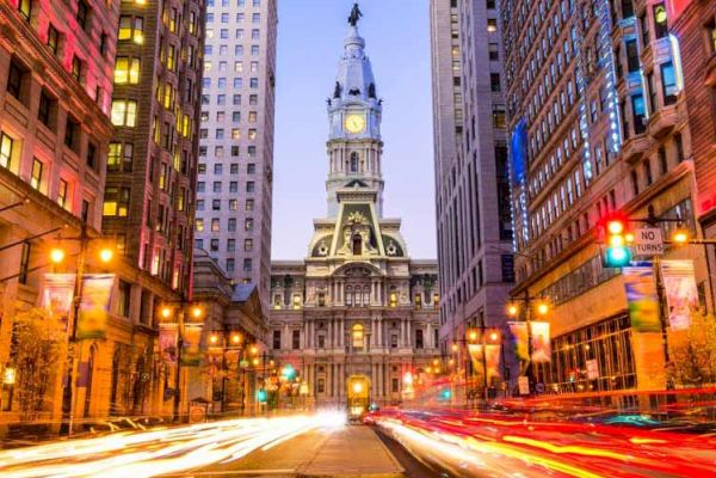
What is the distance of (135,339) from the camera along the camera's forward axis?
5344 centimetres

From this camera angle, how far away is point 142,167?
186 ft

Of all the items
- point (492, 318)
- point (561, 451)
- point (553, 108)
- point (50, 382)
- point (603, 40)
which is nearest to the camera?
point (561, 451)

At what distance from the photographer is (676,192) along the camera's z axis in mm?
36438

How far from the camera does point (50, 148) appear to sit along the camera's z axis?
39562 mm

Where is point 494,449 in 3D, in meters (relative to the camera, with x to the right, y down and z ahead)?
(2.71, 4.18, 14.12)

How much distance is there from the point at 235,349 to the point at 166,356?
45.2 feet

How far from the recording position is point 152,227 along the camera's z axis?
2306 inches

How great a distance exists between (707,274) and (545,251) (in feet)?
92.4

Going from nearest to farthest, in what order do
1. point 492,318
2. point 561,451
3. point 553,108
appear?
point 561,451
point 553,108
point 492,318

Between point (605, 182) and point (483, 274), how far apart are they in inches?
1274

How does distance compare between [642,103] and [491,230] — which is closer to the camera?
[642,103]

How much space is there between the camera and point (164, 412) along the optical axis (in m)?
58.7

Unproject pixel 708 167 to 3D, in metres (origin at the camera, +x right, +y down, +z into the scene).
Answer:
(15.99, -3.24, 32.50)

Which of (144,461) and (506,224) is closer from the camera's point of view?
(144,461)

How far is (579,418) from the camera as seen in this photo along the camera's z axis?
86.8 ft

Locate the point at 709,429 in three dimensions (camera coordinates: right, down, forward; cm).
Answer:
(937, 507, 1897)

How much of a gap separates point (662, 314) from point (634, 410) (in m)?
5.72

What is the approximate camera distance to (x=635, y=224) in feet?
135

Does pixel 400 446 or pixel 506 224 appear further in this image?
pixel 506 224

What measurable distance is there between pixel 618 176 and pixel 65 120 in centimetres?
3354

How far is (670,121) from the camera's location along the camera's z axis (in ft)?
121

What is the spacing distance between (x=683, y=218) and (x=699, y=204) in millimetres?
2081
